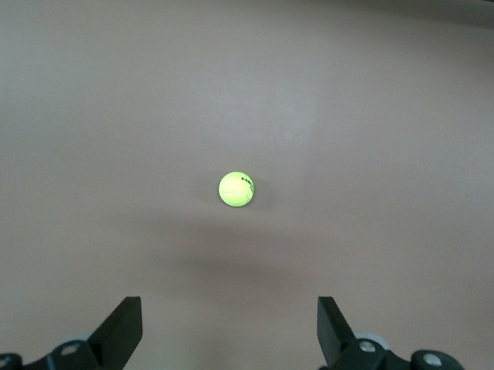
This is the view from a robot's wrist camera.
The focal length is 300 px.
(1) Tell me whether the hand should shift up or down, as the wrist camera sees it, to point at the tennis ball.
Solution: Up, in the camera frame.
